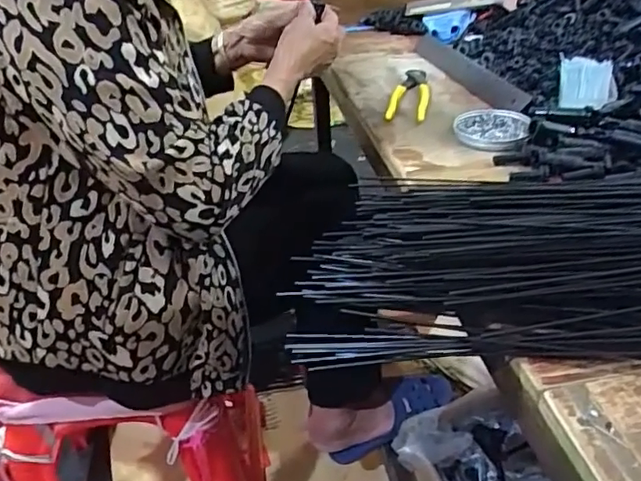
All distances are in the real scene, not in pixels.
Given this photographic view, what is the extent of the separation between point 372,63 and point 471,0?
0.253 m

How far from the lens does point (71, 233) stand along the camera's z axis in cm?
62.0

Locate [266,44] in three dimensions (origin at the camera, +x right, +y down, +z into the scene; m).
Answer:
(-0.080, -0.287, 0.842)

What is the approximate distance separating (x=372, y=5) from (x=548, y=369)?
908 mm

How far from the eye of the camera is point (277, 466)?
110.4 centimetres

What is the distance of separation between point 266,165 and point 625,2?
568mm

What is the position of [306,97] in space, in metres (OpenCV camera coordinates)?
(-0.054, -0.564, 2.272)

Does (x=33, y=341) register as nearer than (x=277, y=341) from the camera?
Yes

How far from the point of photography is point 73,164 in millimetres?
588

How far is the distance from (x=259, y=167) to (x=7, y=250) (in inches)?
11.21

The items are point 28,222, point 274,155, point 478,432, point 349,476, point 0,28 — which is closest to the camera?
point 0,28

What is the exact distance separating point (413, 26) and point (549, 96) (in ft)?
1.206

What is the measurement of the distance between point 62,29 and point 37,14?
0.073 ft

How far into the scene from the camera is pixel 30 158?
0.579 metres

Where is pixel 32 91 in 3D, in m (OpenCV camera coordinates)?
(-0.262, -0.136, 0.523)

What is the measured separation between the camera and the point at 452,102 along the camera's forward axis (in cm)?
78.2

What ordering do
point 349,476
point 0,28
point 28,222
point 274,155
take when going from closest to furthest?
1. point 0,28
2. point 28,222
3. point 274,155
4. point 349,476

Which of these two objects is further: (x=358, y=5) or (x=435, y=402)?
(x=358, y=5)

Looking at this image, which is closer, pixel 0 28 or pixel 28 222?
pixel 0 28

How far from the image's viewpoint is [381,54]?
0.954m

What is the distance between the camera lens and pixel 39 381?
2.275 feet

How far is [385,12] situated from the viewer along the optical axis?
3.462ft

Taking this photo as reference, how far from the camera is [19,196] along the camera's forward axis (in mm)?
595
